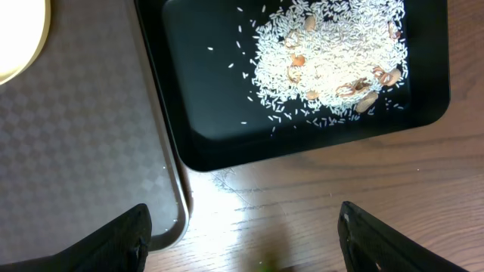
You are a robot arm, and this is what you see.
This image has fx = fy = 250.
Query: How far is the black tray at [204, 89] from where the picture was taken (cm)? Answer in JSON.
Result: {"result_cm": 26.8}
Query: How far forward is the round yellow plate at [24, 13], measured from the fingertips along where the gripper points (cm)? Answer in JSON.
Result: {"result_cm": 20.1}
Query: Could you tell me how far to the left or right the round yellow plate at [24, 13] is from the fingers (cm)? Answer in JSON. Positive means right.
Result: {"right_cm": -21.9}
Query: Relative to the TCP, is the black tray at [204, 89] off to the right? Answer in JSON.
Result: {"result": false}
